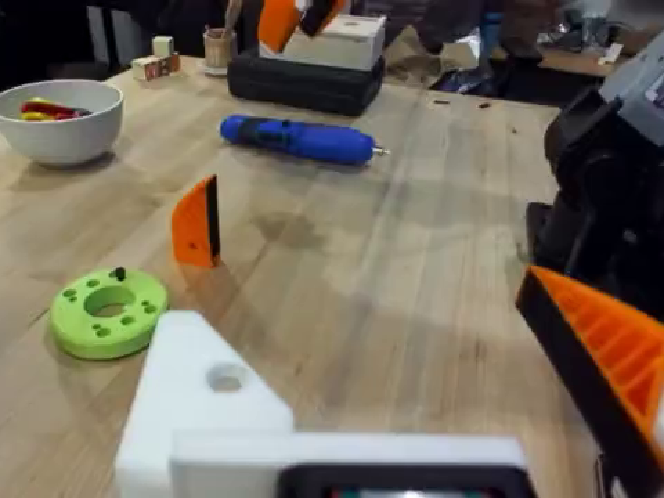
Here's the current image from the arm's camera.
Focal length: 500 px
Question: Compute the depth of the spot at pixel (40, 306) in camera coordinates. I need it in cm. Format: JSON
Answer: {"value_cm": 39.5}

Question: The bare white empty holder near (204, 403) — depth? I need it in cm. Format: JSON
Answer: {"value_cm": 12.4}

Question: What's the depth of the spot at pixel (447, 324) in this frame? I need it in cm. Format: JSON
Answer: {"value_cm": 42.4}

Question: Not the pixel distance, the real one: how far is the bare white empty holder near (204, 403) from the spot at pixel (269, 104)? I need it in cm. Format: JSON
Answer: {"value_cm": 75.4}

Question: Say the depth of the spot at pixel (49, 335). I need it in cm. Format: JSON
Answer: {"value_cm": 37.0}

